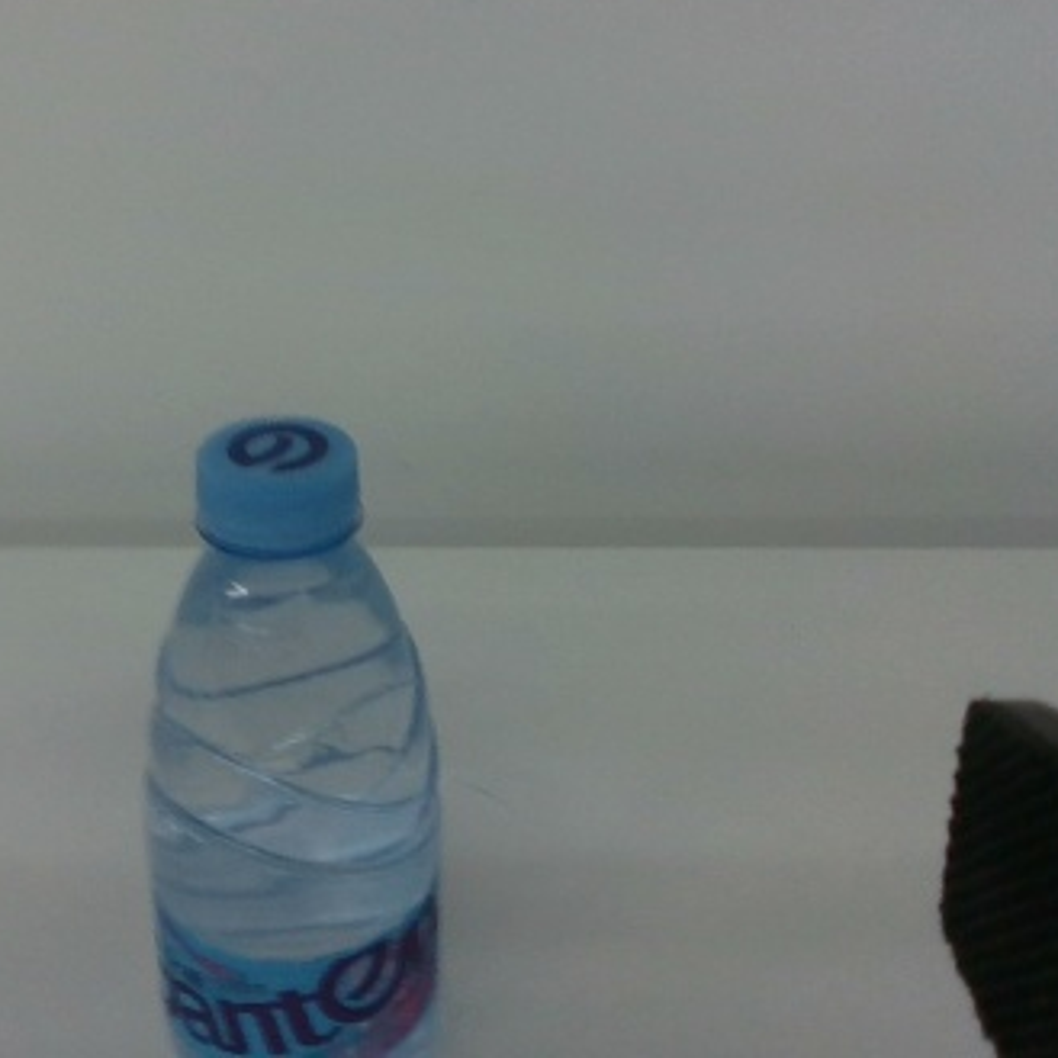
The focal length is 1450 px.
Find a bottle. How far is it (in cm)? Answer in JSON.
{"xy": [291, 783], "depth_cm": 27.4}
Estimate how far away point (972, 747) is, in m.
0.11
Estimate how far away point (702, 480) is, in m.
0.58
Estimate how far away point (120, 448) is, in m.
0.58
